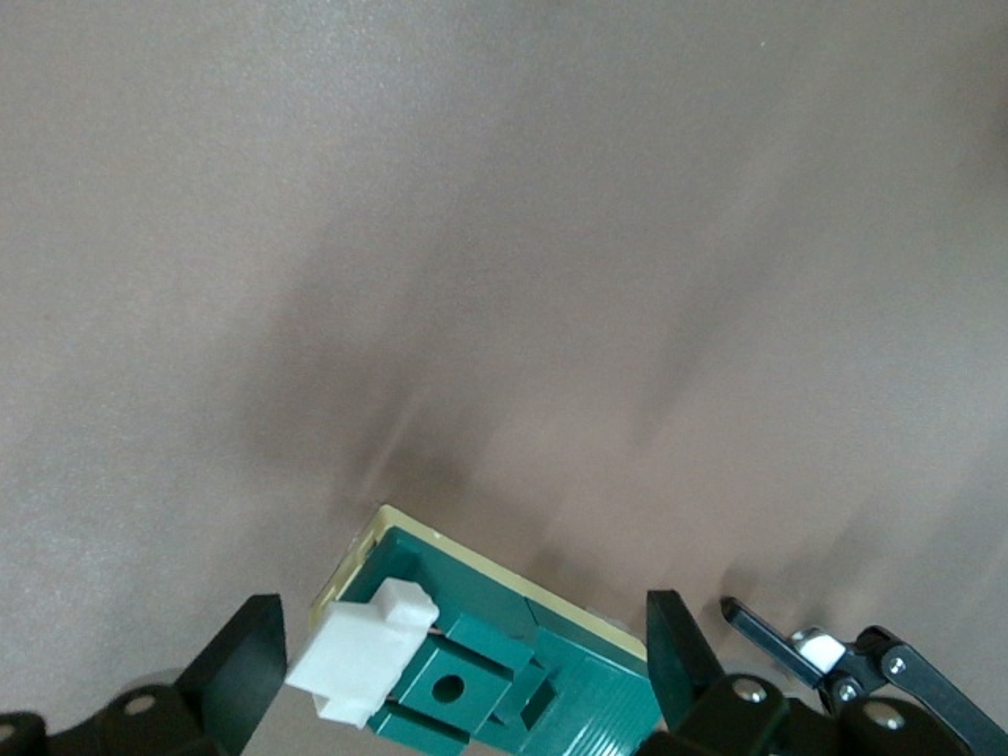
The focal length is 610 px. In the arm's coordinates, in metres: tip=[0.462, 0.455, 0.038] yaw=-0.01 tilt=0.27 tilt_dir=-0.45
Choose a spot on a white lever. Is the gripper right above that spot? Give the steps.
White lever: at (363, 662)
Going straight down, the gripper lands at: (467, 602)
Gap right in the picture ≈ -0.029 m
Gap up in the picture ≈ -0.006 m
Picture right, in the arm's axes = (cos(yaw), sin(yaw)) = (cos(-0.01), sin(-0.01)) = (1.000, -0.010)
Picture up, in the arm's axes = (-sin(yaw), cos(yaw)) = (0.010, 1.000)
Move = gap right × picture right + gap up × picture up = -0.029 × (1.000, -0.010) + (-0.006) × (0.010, 1.000) = (-0.029, -0.006) m
Target = tip + move = (0.462, 0.455) + (-0.029, -0.006) = (0.433, 0.449) m
Distance to move = √((-0.029)² + (-0.006)²) = 0.030 m
Lined up (within 0.02 m)? 0.030 ≥ 0.02, so no
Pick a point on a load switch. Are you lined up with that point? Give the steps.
Load switch: at (474, 668)
Going straight down, the gripper lands at: (467, 602)
Gap right in the picture ≈ 0.000 m
Gap up in the picture ≈ -0.016 m
Picture right, in the arm's axes = (cos(yaw), sin(yaw)) = (cos(-0.01), sin(-0.01)) = (1.000, -0.010)
Picture up, in the arm's axes = (-sin(yaw), cos(yaw)) = (0.010, 1.000)
Move = gap right × picture right + gap up × picture up = 0.000 × (1.000, -0.010) + (-0.016) × (0.010, 1.000) = (0.000, -0.016) m
Target = tip + move = (0.462, 0.455) + (0.000, -0.016) = (0.462, 0.439) m
Distance to move = √(0.000² + (-0.016)²) = 0.016 m
Lined up (within 0.02 m)? 0.016 < 0.02, so yes
